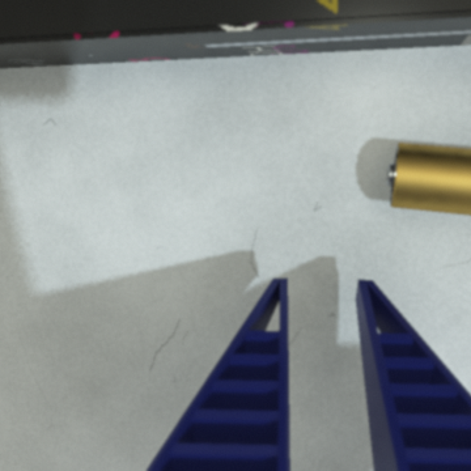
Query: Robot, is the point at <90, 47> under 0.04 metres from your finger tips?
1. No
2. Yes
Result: 1
